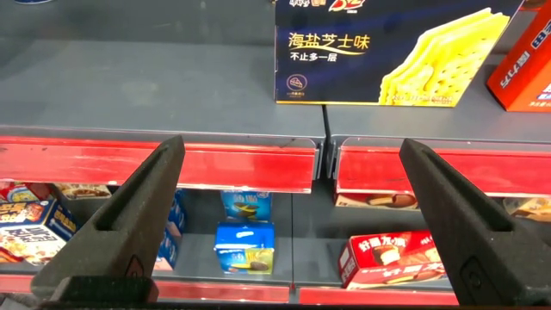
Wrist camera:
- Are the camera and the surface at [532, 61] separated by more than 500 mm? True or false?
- False
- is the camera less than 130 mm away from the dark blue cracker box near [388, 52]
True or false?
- False
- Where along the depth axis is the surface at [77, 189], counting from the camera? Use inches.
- I'd say 23.6 in.
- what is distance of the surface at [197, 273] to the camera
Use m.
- About 0.535 m.
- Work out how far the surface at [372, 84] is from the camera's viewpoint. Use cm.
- The depth is 23.4 cm.
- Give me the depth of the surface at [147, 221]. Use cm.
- It's 8.6 cm away.
